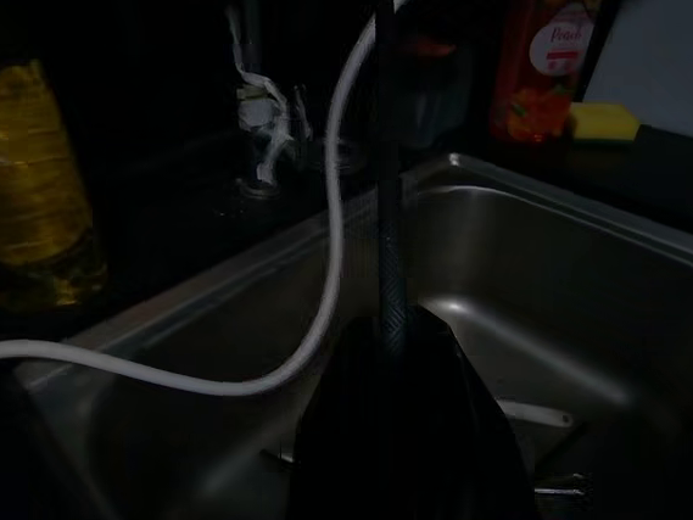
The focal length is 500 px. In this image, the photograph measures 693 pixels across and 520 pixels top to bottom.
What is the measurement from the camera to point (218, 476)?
17.80 inches

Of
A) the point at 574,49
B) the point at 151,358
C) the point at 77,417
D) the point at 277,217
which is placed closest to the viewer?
the point at 77,417

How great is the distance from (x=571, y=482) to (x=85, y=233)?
19.30 inches

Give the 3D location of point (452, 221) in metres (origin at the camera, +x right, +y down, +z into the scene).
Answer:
(0.129, -0.047, 0.590)

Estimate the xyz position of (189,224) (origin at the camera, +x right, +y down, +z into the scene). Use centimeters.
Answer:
(-14.0, -3.2, 43.3)

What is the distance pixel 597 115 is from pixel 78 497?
644 millimetres

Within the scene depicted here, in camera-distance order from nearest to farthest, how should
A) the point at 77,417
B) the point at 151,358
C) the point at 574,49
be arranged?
the point at 77,417
the point at 151,358
the point at 574,49

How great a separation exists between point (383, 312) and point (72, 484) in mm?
262

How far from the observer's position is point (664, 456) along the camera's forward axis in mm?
478

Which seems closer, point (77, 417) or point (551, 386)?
point (77, 417)

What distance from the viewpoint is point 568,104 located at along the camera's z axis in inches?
22.64

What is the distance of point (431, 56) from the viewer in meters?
0.528

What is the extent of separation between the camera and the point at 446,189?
572 mm

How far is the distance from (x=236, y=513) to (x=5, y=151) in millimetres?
347

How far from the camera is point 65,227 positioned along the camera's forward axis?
335mm

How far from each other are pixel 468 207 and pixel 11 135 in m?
0.455

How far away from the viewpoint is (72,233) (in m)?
0.340

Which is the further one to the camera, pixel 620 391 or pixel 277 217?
pixel 620 391

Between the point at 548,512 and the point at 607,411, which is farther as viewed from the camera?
the point at 607,411

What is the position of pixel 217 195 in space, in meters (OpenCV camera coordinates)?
(-0.123, -0.062, 0.467)

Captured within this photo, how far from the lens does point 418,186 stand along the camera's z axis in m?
0.569

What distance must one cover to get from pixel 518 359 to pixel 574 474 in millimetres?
147

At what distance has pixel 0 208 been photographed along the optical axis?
0.306m
